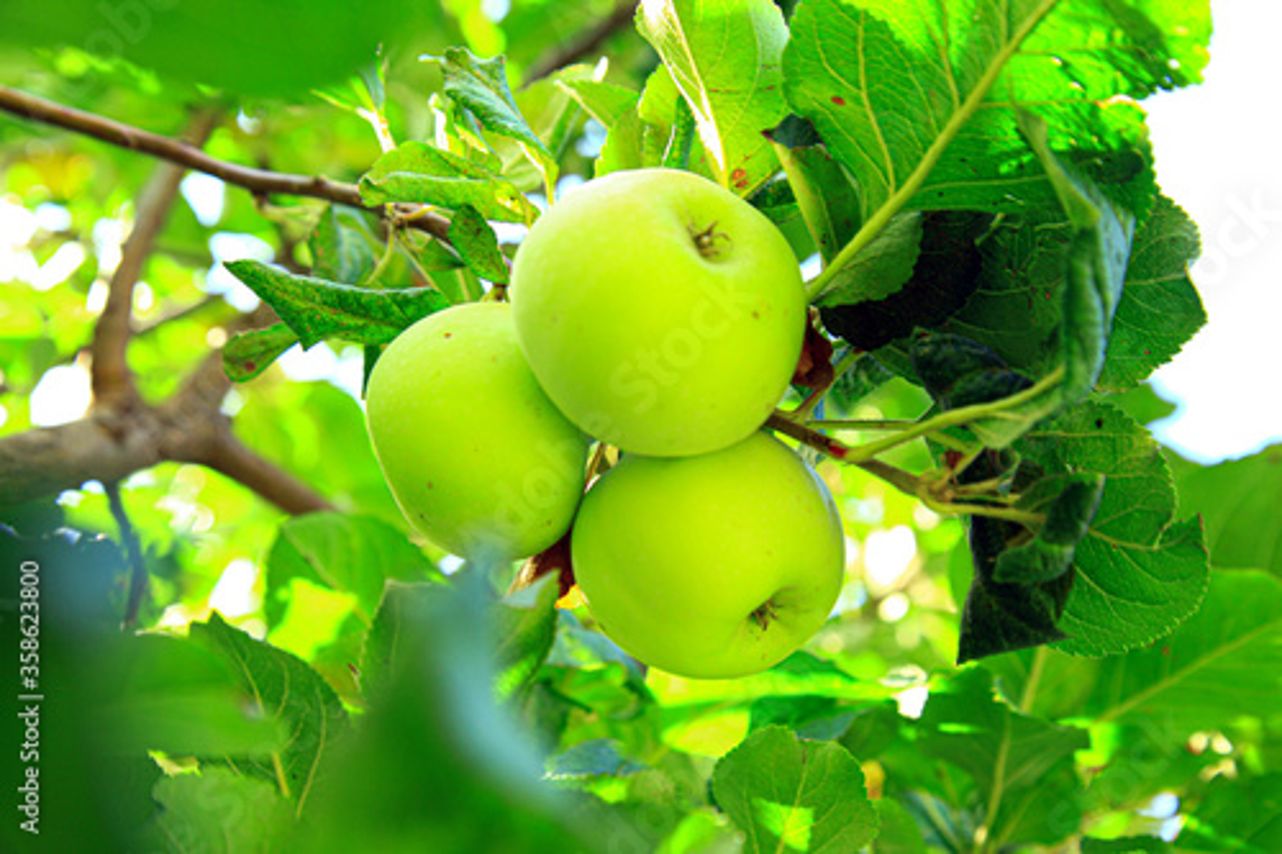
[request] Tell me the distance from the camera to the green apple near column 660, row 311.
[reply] About 324 millimetres.
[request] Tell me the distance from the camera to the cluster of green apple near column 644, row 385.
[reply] About 330 millimetres.
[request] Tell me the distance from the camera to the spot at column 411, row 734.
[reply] About 240 millimetres.
